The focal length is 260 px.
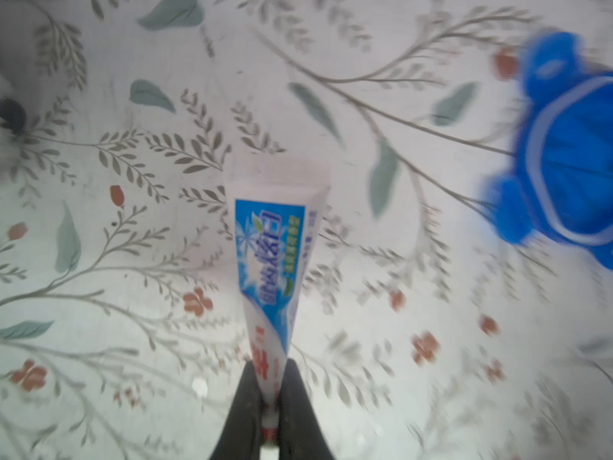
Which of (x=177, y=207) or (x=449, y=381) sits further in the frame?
(x=449, y=381)

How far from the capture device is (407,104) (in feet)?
0.44

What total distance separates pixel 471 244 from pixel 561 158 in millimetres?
59

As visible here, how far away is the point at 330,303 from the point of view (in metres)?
0.14

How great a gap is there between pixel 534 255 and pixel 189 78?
19.3 centimetres

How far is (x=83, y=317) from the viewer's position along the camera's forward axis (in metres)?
0.11

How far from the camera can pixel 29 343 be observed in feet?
0.36

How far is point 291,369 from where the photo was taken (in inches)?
3.15

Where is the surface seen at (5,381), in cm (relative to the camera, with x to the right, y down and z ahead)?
(-14.8, 7.0, 10.9)

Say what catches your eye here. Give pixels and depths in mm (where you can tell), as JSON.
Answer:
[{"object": "blue label", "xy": [276, 254]}, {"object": "floral counter", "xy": [86, 318], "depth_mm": 114}]

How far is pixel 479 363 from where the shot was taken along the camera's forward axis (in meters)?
0.15

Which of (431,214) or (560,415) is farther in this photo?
(560,415)

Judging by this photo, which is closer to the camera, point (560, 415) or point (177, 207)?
point (177, 207)

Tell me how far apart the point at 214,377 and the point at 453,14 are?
8.08 inches

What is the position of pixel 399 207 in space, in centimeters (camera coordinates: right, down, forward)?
(4.6, -1.1, 13.7)

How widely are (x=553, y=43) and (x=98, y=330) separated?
26.0 cm

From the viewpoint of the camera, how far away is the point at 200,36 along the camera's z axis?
11.4 centimetres

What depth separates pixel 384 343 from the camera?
141 millimetres
